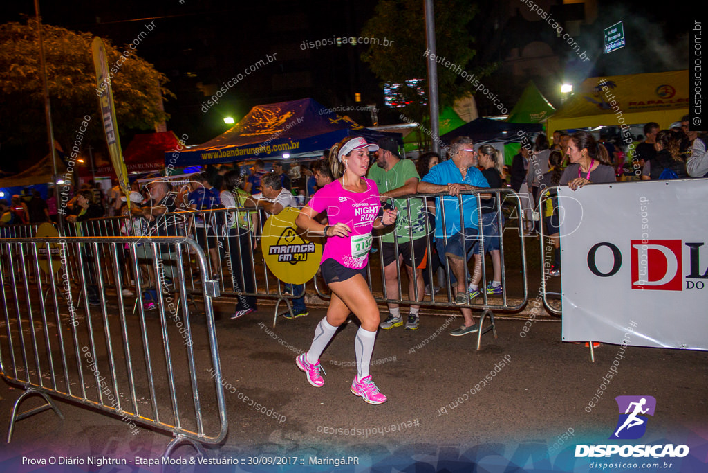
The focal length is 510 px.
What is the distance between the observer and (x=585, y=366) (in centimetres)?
439

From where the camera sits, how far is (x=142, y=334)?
11.0 feet

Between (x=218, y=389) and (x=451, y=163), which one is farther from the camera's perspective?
(x=451, y=163)

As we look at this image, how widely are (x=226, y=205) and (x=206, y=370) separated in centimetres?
300

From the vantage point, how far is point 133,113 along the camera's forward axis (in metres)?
24.0

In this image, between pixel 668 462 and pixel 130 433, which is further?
pixel 130 433

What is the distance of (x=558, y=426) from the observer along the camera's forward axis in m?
3.42

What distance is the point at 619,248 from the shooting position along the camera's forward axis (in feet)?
13.8

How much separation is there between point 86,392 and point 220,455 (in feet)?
6.81

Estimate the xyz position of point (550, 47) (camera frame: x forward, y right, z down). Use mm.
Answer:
(38031, 14633, -14091)

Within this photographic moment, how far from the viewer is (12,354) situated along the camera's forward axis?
14.2 feet

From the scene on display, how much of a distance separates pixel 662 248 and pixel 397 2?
13.6 m

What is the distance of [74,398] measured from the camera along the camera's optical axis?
12.4 feet

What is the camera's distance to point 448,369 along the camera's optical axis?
454 centimetres

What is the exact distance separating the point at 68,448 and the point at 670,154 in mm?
7284

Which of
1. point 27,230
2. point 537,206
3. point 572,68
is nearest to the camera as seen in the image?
point 537,206

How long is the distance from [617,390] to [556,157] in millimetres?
5009

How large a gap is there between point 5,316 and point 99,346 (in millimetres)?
1617

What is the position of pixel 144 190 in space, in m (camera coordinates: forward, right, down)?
(10.40, -4.27, -0.93)

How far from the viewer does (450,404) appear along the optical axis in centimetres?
387

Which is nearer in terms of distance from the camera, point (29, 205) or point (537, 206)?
point (537, 206)

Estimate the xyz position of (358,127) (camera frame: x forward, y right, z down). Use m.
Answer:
(11.91, 0.11, -2.55)

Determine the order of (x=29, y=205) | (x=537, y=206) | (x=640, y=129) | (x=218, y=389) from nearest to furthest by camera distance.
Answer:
1. (x=218, y=389)
2. (x=537, y=206)
3. (x=640, y=129)
4. (x=29, y=205)
